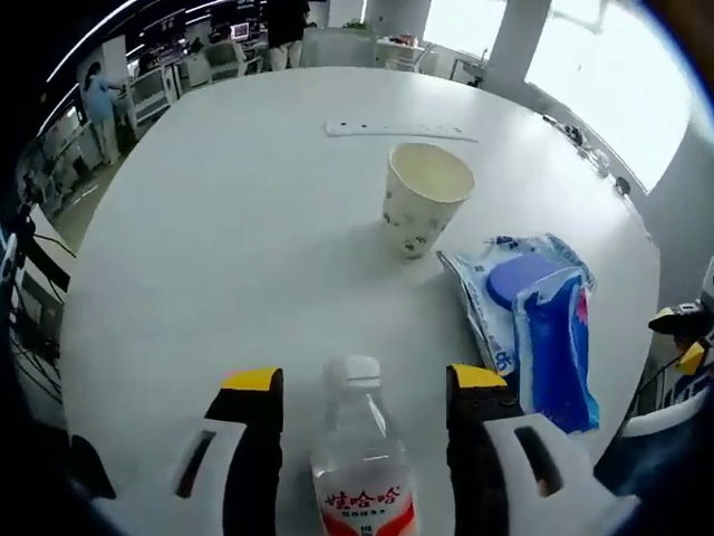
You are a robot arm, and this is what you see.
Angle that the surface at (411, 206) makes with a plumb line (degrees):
8°
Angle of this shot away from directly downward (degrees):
31°
